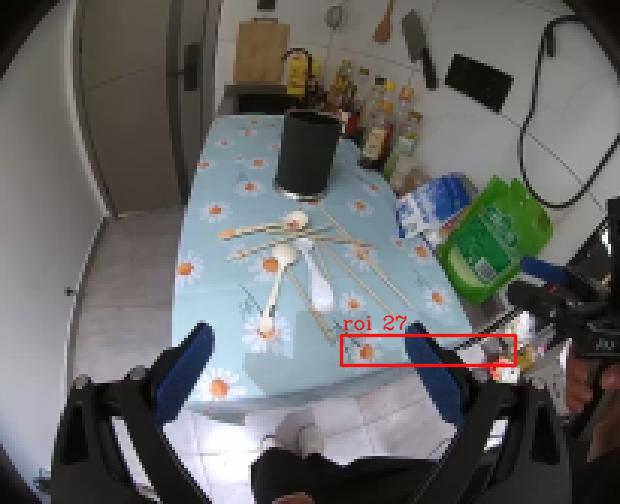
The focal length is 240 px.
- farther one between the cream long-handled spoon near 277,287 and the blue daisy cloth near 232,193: The blue daisy cloth.
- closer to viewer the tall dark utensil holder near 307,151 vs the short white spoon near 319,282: The short white spoon.
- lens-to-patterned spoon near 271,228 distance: 410 millimetres.
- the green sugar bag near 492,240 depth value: 325 millimetres.
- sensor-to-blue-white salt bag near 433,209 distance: 439 millimetres.
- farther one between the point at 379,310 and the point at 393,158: The point at 393,158.
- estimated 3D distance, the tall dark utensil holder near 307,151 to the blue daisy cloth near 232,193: 173 millimetres.
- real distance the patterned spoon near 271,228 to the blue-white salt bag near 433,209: 326 millimetres.
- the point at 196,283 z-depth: 316 millimetres.
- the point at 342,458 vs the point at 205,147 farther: The point at 342,458.
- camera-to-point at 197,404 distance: 219 millimetres.
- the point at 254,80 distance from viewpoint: 986 millimetres.
